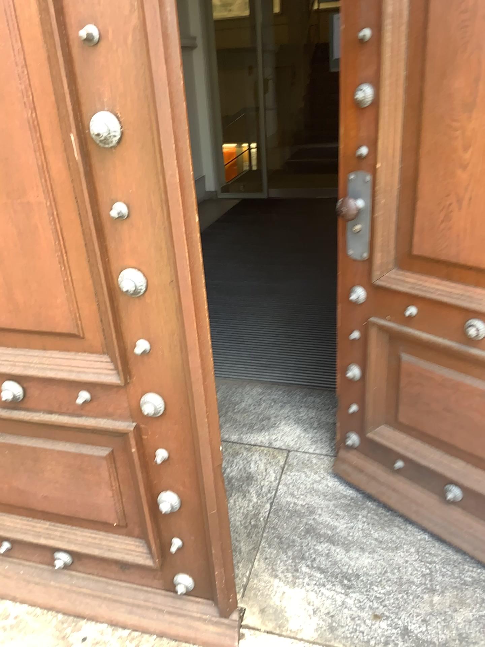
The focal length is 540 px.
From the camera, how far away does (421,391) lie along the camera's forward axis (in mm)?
1717

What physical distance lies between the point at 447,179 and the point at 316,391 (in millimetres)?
1454

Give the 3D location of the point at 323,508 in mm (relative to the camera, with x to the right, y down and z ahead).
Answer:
(296, 692, 1949)

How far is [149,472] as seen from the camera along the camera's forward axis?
137cm

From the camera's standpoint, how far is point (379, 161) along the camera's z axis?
60.7 inches

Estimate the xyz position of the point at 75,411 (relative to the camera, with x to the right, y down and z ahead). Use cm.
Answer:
(-41, 24, 134)

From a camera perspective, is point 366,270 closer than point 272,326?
Yes

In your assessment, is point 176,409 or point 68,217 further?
point 176,409

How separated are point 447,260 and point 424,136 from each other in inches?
13.4

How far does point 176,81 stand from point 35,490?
46.9 inches

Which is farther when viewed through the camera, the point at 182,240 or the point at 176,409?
the point at 176,409

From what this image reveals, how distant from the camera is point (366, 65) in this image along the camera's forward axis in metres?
1.47

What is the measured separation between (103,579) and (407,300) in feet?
4.04

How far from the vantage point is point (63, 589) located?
5.28ft

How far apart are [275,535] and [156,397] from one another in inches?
34.4

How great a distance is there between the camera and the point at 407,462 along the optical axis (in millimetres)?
1861

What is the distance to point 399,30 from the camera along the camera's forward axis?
1388 millimetres

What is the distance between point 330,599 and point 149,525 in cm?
61

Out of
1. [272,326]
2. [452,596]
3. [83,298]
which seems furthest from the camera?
[272,326]

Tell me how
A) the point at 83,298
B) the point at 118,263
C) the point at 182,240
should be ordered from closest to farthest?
the point at 182,240 → the point at 118,263 → the point at 83,298

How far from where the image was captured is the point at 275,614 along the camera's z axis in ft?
5.20

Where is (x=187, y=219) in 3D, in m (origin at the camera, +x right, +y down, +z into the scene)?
(-0.10, -0.18, 1.01)

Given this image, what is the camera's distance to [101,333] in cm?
124
